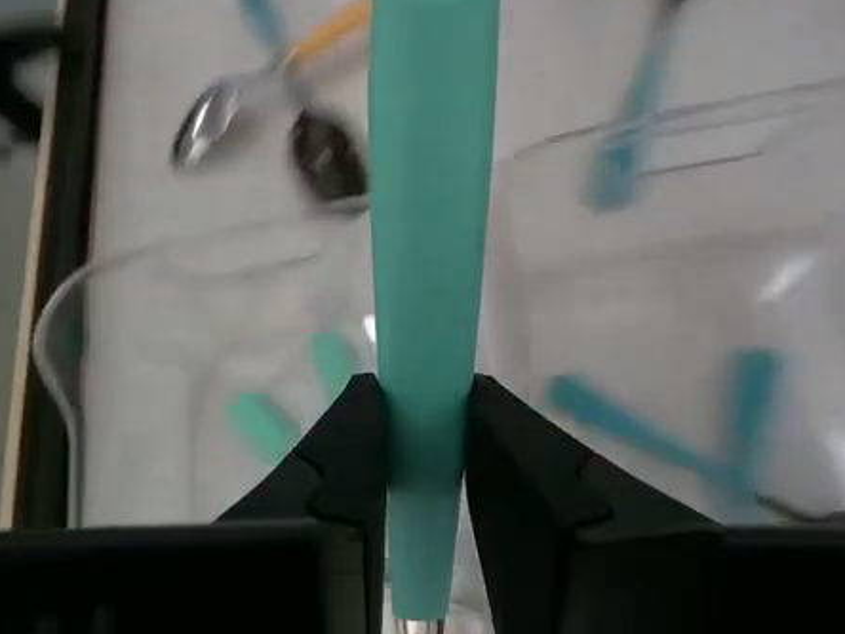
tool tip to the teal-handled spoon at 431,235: 1.6 inches
